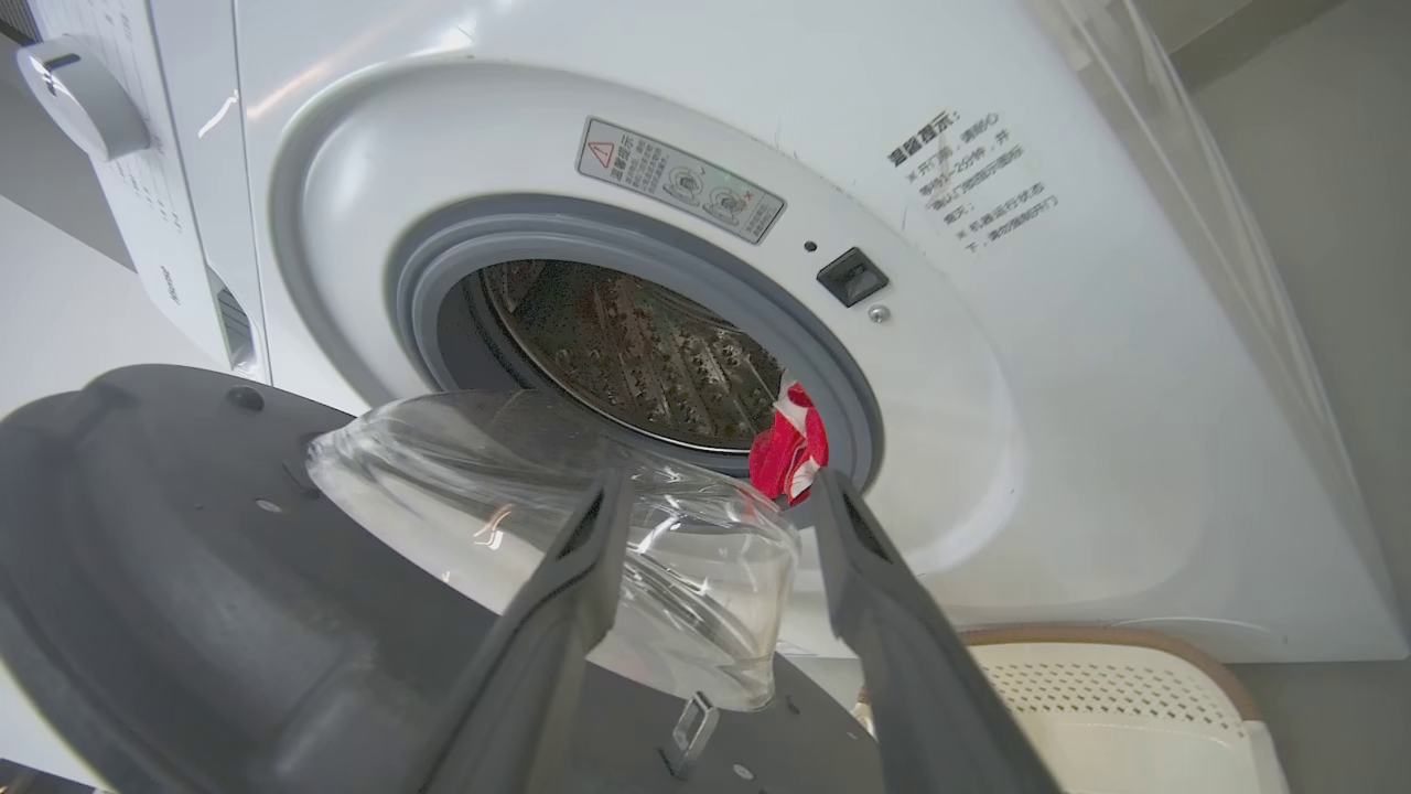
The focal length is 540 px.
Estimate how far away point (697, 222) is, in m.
0.230
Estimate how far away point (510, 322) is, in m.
0.491
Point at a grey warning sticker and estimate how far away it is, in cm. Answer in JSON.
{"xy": [624, 158], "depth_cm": 21.5}
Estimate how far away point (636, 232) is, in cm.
24.4
